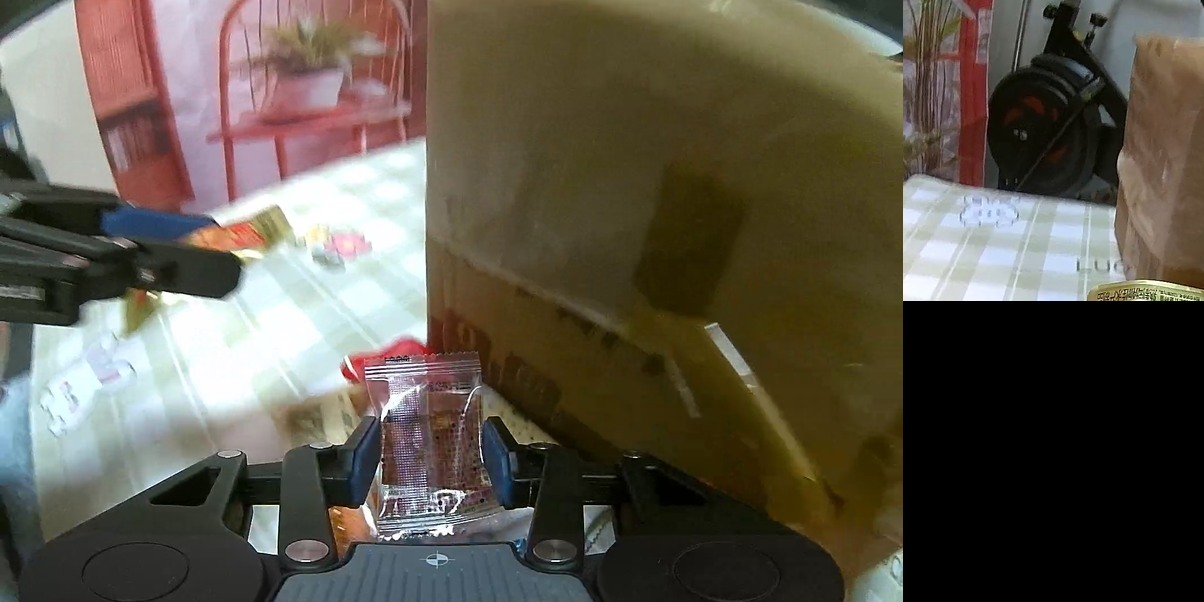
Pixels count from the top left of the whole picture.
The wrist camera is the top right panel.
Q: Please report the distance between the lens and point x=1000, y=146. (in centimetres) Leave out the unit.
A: 151.3
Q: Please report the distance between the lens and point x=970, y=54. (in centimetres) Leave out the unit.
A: 108.3
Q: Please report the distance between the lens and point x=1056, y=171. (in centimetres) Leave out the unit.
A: 139.8
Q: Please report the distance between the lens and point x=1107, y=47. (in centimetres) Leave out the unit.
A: 151.7
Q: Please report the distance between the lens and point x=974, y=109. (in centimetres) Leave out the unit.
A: 115.0
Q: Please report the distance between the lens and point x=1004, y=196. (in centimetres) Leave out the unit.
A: 54.8
